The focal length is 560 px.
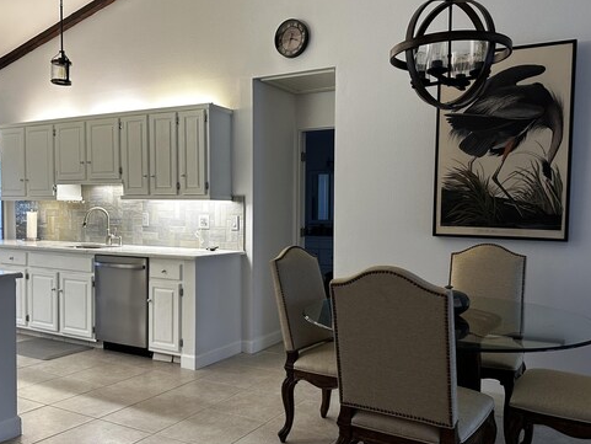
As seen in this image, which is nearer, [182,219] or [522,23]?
[522,23]

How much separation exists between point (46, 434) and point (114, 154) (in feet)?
9.23

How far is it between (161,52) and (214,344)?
2.79 meters

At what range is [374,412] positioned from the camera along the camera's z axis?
2.17 meters

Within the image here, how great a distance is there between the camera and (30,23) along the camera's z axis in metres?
6.03

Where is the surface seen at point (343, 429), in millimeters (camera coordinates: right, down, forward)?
(195, 848, 2250)

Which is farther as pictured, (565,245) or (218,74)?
(218,74)

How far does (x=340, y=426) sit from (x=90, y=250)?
339 cm

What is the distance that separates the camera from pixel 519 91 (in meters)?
3.73

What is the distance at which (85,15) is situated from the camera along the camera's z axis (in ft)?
19.1

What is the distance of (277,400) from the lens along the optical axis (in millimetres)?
3697

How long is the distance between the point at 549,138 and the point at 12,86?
5828 millimetres

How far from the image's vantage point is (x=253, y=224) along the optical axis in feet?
16.1

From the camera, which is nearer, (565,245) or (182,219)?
(565,245)

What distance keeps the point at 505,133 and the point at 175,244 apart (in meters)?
3.13

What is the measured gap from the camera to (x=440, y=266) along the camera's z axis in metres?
4.07

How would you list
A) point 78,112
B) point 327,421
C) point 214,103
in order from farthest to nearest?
1. point 78,112
2. point 214,103
3. point 327,421

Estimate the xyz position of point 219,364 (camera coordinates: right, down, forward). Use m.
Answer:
(-0.63, 1.18, 4.57)

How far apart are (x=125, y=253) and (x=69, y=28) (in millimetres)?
2823

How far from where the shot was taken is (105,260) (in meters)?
4.81

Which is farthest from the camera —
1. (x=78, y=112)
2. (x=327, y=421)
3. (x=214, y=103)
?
(x=78, y=112)

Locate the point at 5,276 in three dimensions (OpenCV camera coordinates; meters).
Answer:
(-1.59, 0.30, 3.06)

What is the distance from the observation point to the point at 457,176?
394 cm
